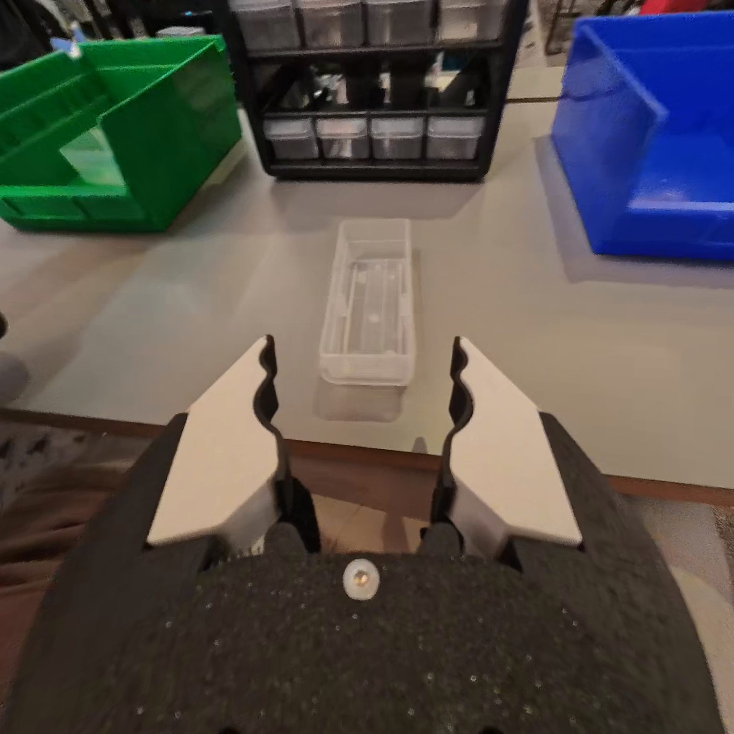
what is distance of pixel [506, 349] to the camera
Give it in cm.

It's roughly 22.3 centimetres from the lens.

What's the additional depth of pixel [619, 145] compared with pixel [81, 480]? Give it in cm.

3.3 centimetres, approximately.

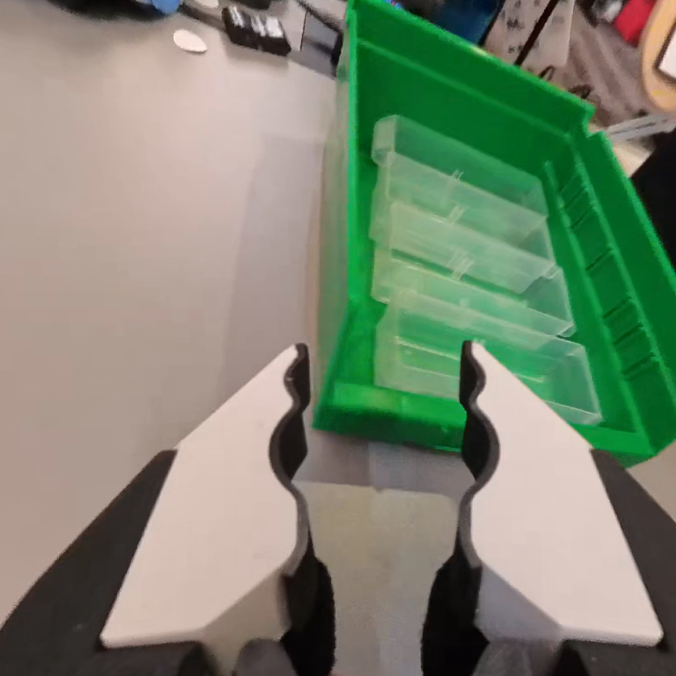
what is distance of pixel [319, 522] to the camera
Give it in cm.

It's roughly 22.3 centimetres from the lens.

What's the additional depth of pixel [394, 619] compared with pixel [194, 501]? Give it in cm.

12.3 centimetres, approximately.

